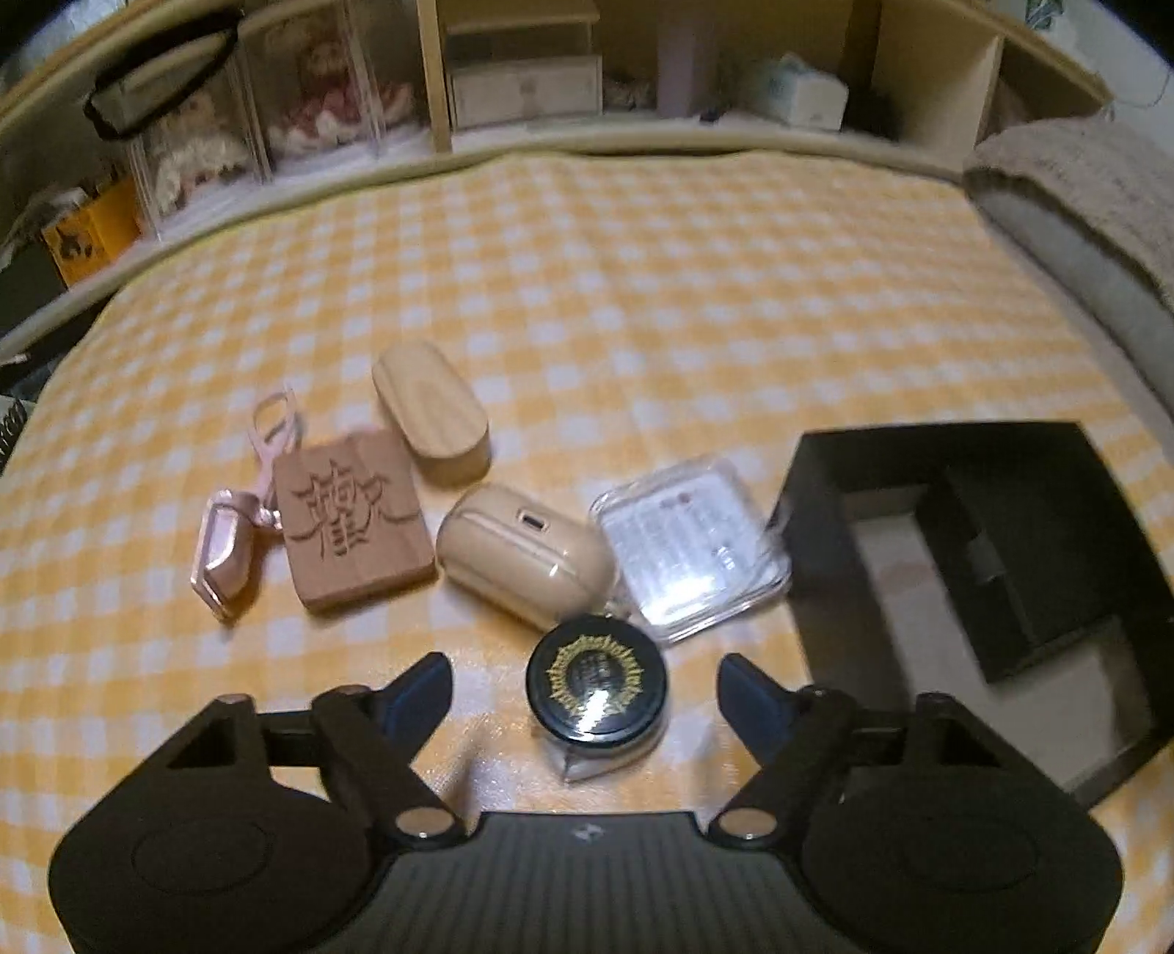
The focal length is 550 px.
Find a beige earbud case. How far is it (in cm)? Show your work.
Pixel: (522, 555)
Opposite edges: (450, 510), (609, 598)
Apparent size = sqrt((609 - 450)^2 + (598 - 510)^2) = 182 px
Actual size ≈ 7.2 cm
Distance from the camera = focal length * actual size / apparent size = 550 * 7.2 / 182 = 21.8 cm
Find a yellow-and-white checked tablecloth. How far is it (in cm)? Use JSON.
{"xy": [661, 294], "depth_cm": 34.1}
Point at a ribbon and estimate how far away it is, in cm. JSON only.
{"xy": [276, 447], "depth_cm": 25.3}
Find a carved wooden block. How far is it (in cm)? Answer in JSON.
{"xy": [353, 518], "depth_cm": 22.6}
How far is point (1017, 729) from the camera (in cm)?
18.9
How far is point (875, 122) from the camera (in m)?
0.579
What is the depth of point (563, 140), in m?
0.449
